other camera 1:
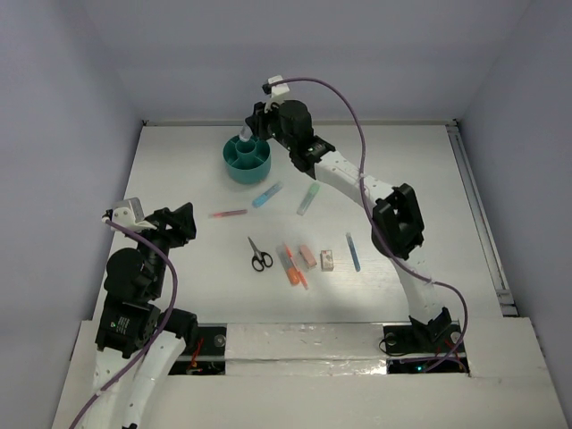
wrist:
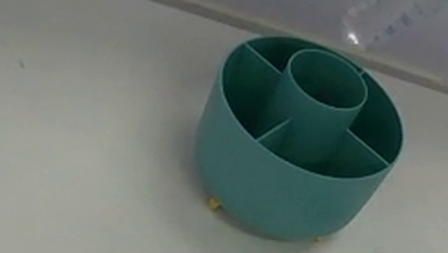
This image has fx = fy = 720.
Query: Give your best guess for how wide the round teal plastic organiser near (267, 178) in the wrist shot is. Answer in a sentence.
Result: Measured across, the round teal plastic organiser near (267, 178) in the wrist shot comes to 13.8 centimeters.
